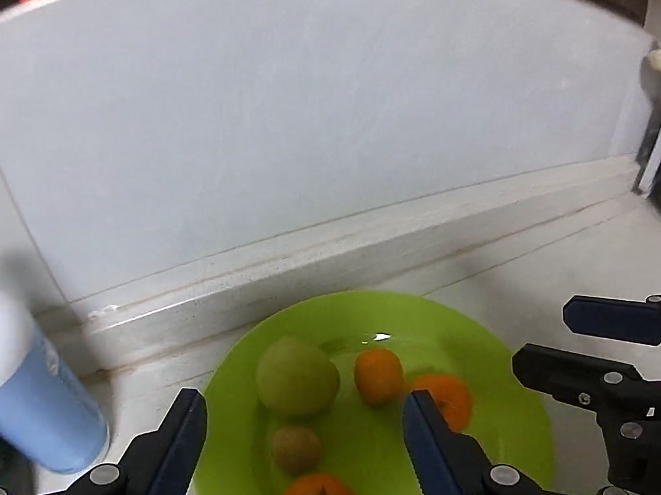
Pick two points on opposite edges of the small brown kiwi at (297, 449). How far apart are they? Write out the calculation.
Real size ≈ 2.9 cm
Edge pixels: (270, 455), (321, 445)
Apparent size = √((321 - 270)² + (455 - 445)²) = 52 px
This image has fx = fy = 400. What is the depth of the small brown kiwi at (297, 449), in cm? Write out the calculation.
Distance from the camera = focal length × real size / apparent size = 400 × 2.9 / 52 = 22.3 cm
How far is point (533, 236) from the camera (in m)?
0.37
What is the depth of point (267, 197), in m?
0.25
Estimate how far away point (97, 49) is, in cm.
14.9
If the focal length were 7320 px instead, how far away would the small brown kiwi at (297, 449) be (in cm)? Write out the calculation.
Distance from the camera = focal length × real size / apparent size = 7320 × 2.9 / 52 = 408.2 cm
